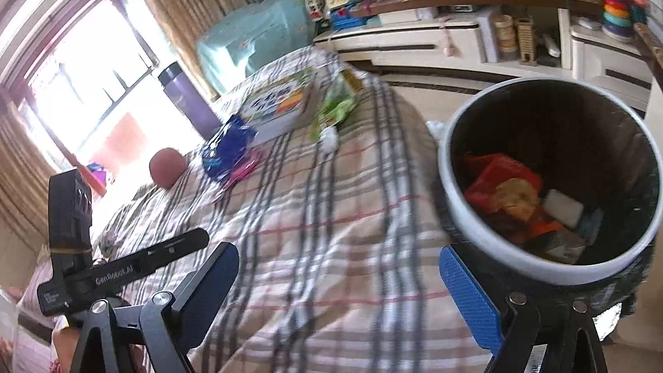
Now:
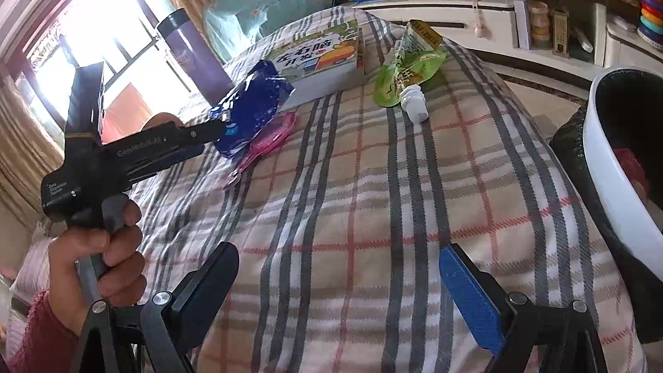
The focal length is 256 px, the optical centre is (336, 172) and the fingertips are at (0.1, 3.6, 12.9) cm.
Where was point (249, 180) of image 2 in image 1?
[230, 196]
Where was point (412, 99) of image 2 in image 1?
[327, 137]
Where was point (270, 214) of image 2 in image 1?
[240, 216]
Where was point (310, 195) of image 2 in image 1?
[263, 203]
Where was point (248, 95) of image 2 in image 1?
[226, 139]
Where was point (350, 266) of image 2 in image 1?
[278, 242]
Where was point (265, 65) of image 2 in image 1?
[235, 119]
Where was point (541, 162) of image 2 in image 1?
[395, 173]
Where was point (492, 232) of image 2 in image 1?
[358, 220]
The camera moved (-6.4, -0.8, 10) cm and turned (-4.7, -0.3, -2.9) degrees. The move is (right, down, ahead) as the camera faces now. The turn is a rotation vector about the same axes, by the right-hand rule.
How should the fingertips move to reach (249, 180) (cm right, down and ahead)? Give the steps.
Same point in image 1: (230, 196)
Lens distortion: too large to triangulate
Estimated depth ≈ 22.4 cm
Right of the camera ≈ -7.9 cm
Down from the camera ≈ 0.8 cm
Offset = (right, down, depth) - fingertips = (-7.9, 0.8, 22.4) - (0.1, 3.6, 12.9) = (-8.0, -2.8, 9.5) cm
Would the fingertips close on that exact spot? no
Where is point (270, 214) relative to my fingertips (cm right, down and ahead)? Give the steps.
Same point in image 1: (240, 216)
Lens distortion: too large to triangulate
Estimated depth ≈ 18.2 cm
Right of the camera ≈ -4.8 cm
Down from the camera ≈ 3.1 cm
Offset = (right, down, depth) - fingertips = (-4.8, 3.1, 18.2) - (0.1, 3.6, 12.9) = (-4.9, -0.5, 5.3) cm
Would the fingertips close on that exact spot? no
